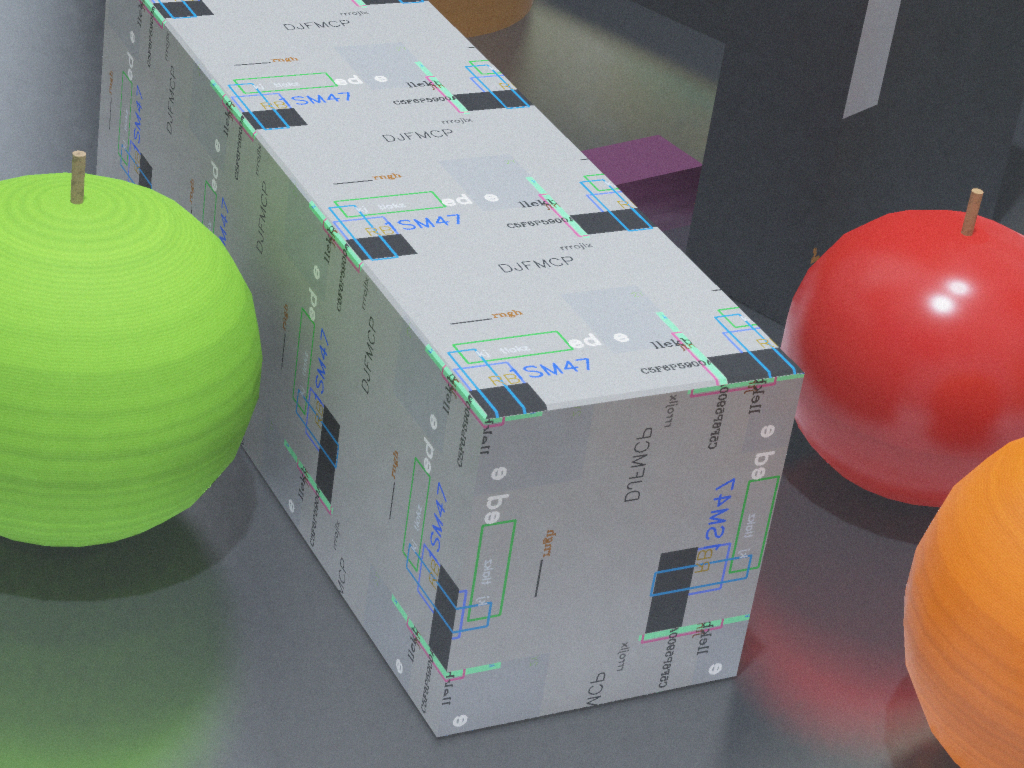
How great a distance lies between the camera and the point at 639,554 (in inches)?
18.55

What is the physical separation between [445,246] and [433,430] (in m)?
0.046

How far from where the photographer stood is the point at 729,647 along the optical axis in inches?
19.52

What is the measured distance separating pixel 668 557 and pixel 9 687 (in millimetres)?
124

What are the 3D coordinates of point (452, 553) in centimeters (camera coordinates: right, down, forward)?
(-1.1, 3.0, 45.6)

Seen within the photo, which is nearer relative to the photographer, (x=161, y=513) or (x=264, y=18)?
(x=161, y=513)

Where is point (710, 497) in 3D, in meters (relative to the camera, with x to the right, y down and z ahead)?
(0.037, 0.021, 0.471)

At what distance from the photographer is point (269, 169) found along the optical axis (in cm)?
51.3

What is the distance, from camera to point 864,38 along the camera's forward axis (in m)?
0.586

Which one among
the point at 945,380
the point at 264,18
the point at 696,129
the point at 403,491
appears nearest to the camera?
the point at 403,491

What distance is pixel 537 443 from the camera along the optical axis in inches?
17.52

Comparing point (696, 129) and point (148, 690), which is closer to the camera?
point (148, 690)

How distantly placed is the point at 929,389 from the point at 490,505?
0.122m

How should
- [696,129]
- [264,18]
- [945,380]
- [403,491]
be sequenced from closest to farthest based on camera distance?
1. [403,491]
2. [945,380]
3. [264,18]
4. [696,129]

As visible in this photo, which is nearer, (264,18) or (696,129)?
(264,18)

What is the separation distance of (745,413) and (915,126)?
0.184 m

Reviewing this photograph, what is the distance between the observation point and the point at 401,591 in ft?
1.572

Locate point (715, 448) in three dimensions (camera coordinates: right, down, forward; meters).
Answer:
(0.037, 0.012, 0.465)

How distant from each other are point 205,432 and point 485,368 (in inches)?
2.57

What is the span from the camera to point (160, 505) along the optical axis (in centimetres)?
48.9

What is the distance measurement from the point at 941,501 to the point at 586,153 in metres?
0.155

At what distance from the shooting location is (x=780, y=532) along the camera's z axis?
54.8cm

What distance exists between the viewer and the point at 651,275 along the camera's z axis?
0.488m
